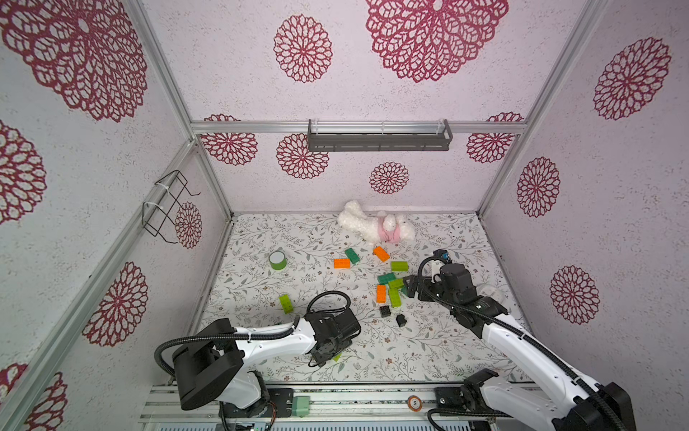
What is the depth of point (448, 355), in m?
0.843
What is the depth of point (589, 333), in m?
0.748
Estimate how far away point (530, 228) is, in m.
0.967
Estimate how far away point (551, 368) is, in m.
0.455
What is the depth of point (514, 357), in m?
0.511
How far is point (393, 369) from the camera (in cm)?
81.5
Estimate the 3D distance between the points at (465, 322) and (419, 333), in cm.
33.0
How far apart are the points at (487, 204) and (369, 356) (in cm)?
86.2
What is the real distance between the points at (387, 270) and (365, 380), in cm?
39.9
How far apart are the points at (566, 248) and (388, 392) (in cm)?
69.8
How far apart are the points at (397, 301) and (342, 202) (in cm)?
52.1
